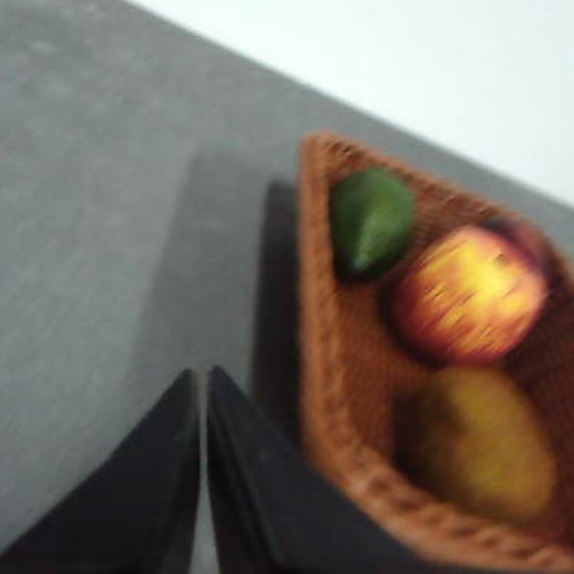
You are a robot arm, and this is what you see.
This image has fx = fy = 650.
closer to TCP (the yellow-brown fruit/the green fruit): yellow-brown fruit
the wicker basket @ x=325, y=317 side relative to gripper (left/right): right
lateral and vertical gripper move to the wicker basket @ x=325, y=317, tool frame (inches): right 2.0 and down 2.3
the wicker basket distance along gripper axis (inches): 5.4
